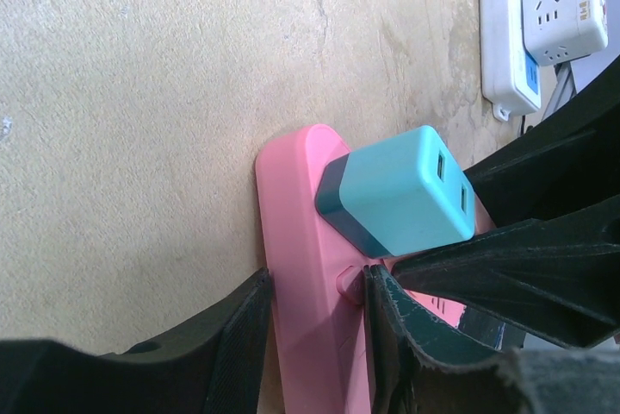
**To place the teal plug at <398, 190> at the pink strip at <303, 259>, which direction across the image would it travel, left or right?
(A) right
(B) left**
(B)

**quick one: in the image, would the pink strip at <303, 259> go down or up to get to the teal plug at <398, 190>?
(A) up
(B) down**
(A)

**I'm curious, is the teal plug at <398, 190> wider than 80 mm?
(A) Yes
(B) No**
(B)

